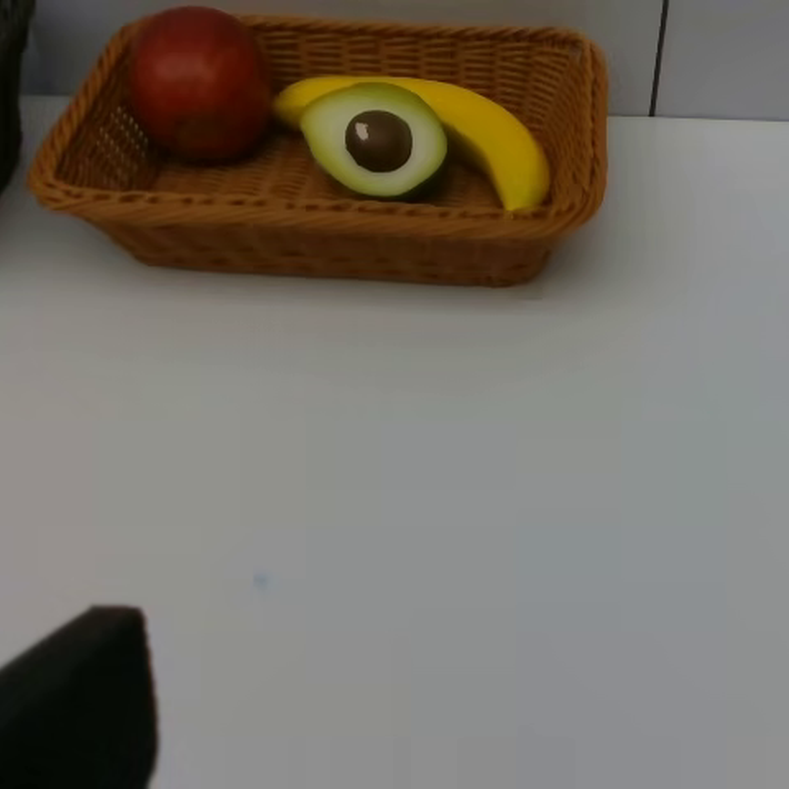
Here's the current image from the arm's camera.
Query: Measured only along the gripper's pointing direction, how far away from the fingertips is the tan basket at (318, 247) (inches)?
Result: 16.3 inches.
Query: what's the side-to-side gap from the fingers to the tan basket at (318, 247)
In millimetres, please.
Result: 105 millimetres to the left.
